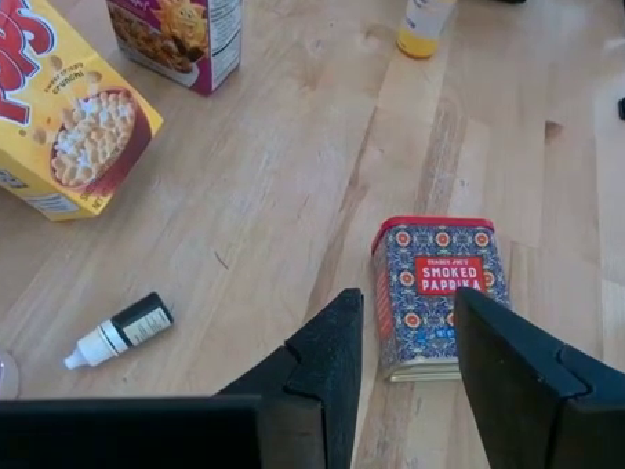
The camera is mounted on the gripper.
Say how the jaws should travel, in their own frame, to arrive at the small dark dropper bottle. Answer: Left by 125 millimetres, down by 64 millimetres, forward by 85 millimetres
From the camera, how far is the paprika tin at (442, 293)? Answer: Approximately 229 millimetres
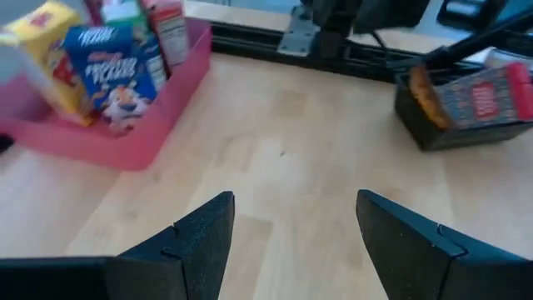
Say how the jaws should travel, in their own frame, to arrive at the yellow box at (50, 50). Answer: Left by 246 millimetres, up by 61 millimetres, forward by 210 millimetres
From the camera, how far is the black bin at (454, 137)? Answer: Approximately 312 millimetres
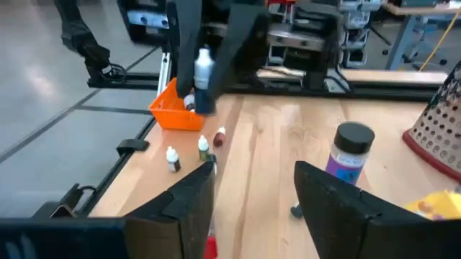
From the camera, how far is the dark-lidded jar at (351, 147)? Answer: Approximately 290 millimetres
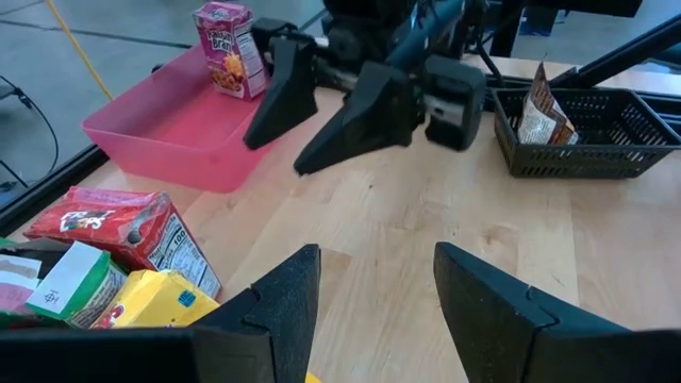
From the camera, how far is the brown packet at (543, 106)? Answer: Approximately 347 millimetres
